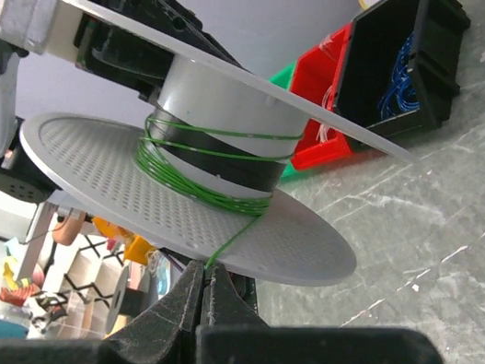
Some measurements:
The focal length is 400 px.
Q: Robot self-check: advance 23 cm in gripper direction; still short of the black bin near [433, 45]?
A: Yes
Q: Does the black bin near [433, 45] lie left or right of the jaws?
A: Right
